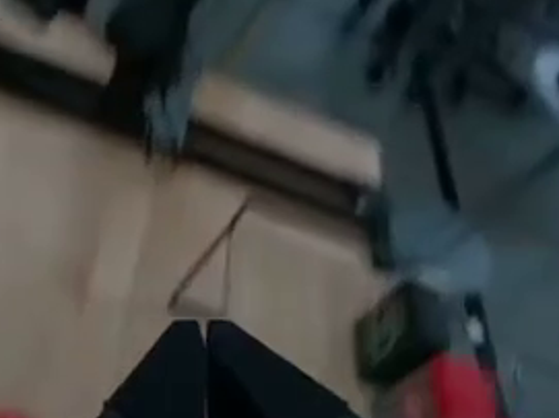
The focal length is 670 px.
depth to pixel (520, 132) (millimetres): 3117
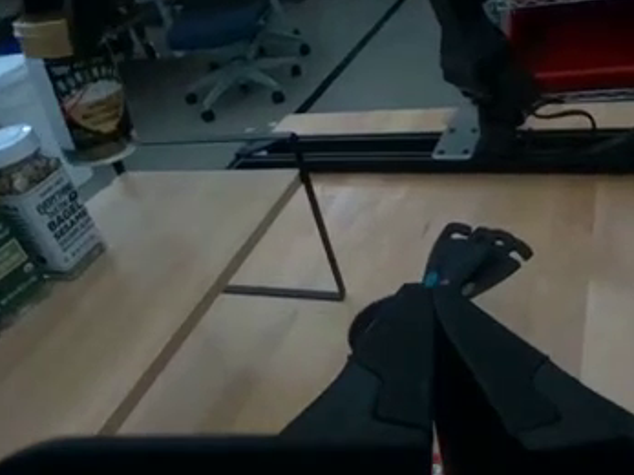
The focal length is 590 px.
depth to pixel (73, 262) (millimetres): 450
